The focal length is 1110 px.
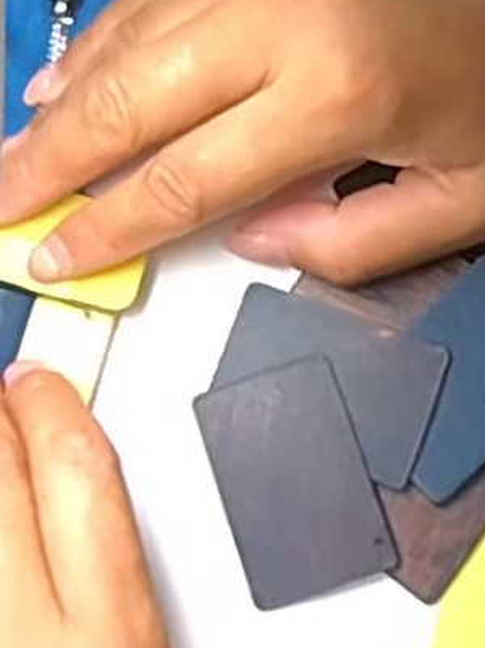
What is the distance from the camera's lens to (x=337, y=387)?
267 mm

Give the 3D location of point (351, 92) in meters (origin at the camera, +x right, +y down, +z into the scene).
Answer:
(0.022, -0.047, 0.223)

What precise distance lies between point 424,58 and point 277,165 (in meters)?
0.038

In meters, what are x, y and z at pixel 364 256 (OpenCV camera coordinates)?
(0.028, -0.016, 0.254)

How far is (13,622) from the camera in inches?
8.13

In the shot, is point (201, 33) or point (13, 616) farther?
point (201, 33)

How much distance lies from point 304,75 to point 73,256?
0.069 metres

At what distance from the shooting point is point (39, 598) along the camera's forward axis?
0.212 meters

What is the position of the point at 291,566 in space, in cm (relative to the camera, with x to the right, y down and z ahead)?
(1.1, 5.6, 26.5)

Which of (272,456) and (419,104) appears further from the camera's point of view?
(272,456)

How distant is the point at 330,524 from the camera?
0.867ft

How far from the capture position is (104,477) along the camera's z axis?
22.4cm

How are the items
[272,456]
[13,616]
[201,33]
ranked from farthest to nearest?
[272,456], [201,33], [13,616]

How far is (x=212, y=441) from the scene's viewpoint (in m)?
0.270

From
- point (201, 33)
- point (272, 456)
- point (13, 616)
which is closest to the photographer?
point (13, 616)

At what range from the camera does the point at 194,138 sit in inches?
9.29

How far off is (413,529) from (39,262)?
107 mm

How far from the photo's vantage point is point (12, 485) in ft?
0.737

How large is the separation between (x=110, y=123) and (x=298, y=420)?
0.275ft

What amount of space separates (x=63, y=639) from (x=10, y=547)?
20mm

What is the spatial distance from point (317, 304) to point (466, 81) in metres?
0.068

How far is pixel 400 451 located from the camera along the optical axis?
0.870 ft
